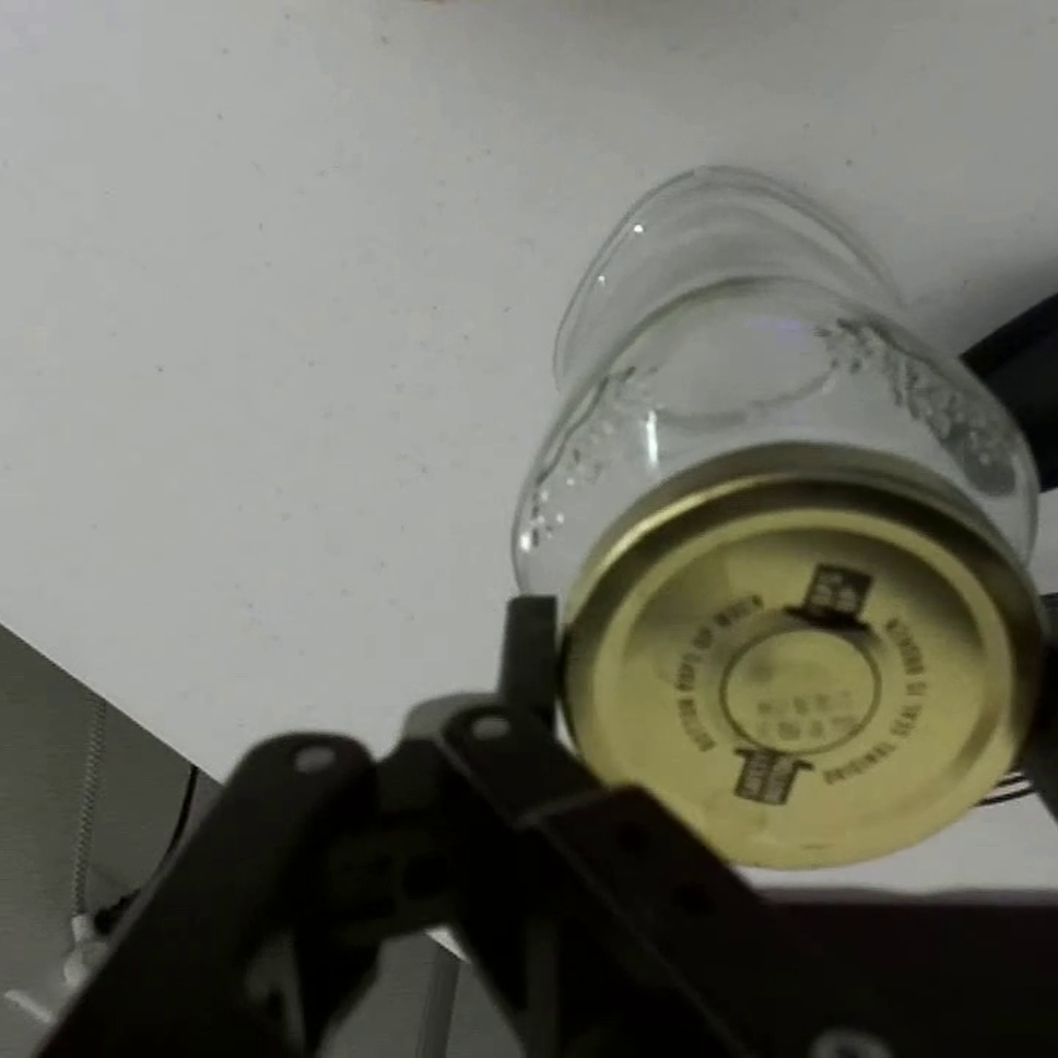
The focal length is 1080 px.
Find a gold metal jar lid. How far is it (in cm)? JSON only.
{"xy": [805, 614], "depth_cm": 14.2}
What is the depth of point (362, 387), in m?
0.315
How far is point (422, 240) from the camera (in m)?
0.293
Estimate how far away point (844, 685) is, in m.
0.145
